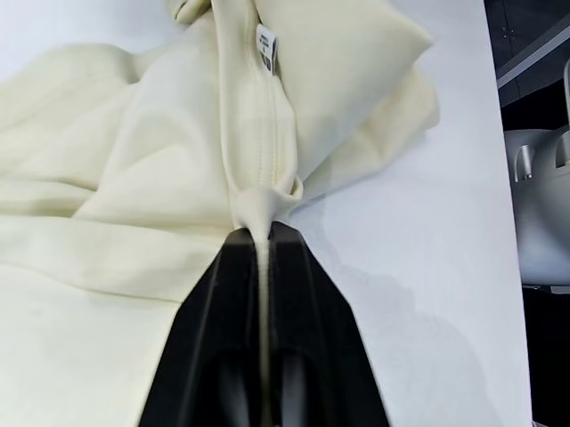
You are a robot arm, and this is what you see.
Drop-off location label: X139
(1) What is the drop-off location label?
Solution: The drop-off location label is X139.
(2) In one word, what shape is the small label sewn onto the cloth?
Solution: Rectangular
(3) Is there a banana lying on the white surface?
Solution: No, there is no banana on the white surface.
(4) Depth-wise, which is further back, pixel column 94, row 35 or pixel column 161, row 171?
Solution: Looks like pixel column 94, row 35.
(5) Determine whether the small sewn tag at column 268, row 45 is positioned at a distance of less than 0.05 meters from the camera. True or false?
Solution: False.
(6) How long would a straight line from pixel column 237, row 97 to the small sewn tag at column 268, row 45 be in m?
Solution: It comes to 0.025 meters.
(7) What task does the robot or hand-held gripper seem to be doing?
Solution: Handling a piece of cream fabric
